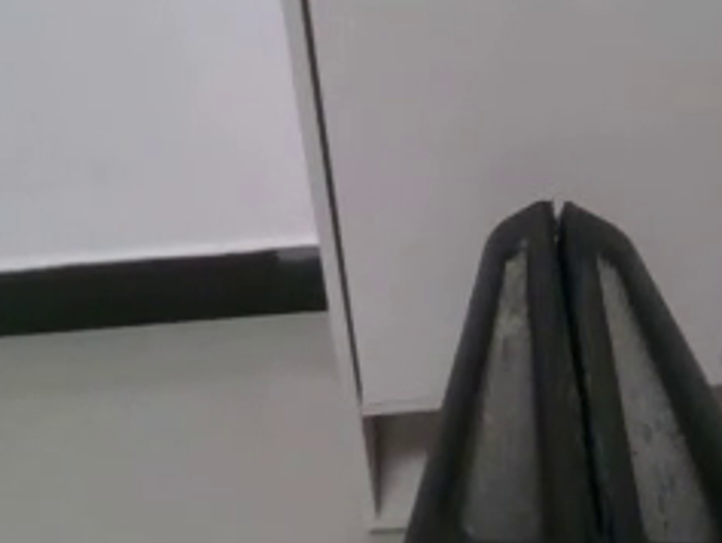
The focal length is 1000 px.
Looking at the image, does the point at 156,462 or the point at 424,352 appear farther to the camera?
the point at 156,462

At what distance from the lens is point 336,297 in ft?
1.766

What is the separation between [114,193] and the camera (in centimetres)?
77.0

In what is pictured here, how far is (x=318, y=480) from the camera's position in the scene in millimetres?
723

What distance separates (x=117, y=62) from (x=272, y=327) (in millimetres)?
242

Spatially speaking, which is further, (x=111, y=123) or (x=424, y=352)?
(x=111, y=123)

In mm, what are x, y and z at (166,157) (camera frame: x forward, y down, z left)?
(751, -84, 141)

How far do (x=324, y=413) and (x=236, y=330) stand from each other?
114mm

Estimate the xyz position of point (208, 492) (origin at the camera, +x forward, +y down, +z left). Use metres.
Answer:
(0.726, 0.157, 0.107)

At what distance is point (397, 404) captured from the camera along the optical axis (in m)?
0.591

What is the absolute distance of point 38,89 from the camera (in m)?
0.720

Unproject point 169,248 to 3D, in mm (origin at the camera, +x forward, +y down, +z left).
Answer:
(796, -18, 147)

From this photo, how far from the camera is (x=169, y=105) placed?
2.387 feet

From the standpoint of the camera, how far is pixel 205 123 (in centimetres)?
73.6

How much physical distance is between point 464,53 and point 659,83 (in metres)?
0.097

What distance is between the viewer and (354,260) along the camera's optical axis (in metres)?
0.525

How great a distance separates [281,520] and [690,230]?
35.3 cm

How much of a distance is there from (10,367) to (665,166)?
1.829 feet

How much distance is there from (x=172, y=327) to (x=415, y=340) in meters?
0.332

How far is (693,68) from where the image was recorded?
0.460 metres
